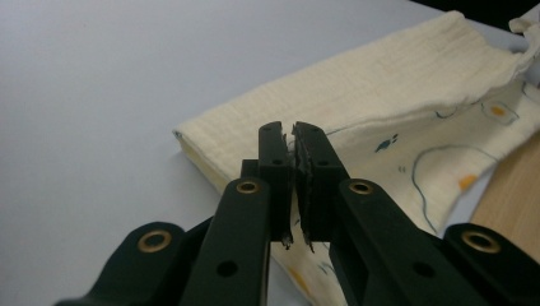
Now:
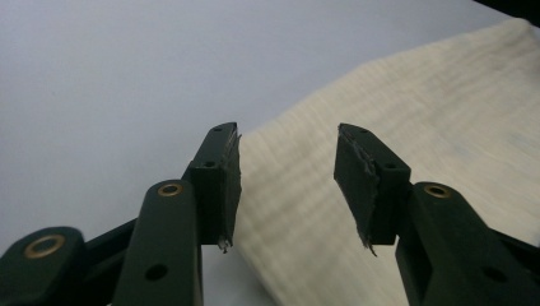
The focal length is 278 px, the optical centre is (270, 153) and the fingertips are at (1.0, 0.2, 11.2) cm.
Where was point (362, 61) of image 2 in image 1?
[325, 57]
